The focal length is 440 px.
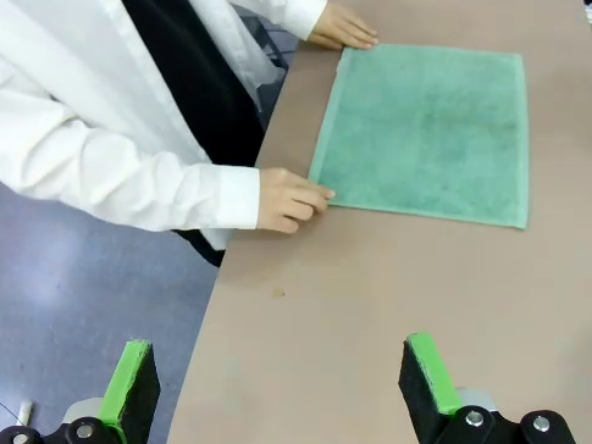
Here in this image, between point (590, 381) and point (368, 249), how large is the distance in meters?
0.36

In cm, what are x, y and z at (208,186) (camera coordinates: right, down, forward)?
(-11.3, -4.6, 56.1)

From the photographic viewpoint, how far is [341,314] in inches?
23.28

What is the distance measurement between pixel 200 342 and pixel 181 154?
0.899 feet

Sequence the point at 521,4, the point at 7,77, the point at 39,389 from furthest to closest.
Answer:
1. the point at 39,389
2. the point at 521,4
3. the point at 7,77

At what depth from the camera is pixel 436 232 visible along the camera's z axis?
607 millimetres

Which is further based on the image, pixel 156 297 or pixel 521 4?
pixel 156 297

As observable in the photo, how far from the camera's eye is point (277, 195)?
0.60 m

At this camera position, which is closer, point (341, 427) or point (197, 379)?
point (341, 427)

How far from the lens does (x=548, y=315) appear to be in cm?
51.6

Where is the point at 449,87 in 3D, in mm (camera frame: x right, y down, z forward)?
(264, -230, 705)

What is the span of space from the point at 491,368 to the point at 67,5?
2.172 ft

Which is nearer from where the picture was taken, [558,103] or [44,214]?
[558,103]

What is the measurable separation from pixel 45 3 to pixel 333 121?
485mm

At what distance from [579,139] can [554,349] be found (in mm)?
339

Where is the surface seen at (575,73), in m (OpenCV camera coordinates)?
(0.506, -0.267, 0.658)

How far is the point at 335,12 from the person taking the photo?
0.76m

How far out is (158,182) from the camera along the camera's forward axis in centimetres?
52.5

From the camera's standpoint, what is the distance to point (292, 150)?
727 mm

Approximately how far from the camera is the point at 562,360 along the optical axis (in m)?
0.49

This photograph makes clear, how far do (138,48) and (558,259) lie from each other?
2.012ft

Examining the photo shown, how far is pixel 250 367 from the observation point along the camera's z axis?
1.933 feet

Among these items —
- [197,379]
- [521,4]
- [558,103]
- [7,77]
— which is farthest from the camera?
[521,4]
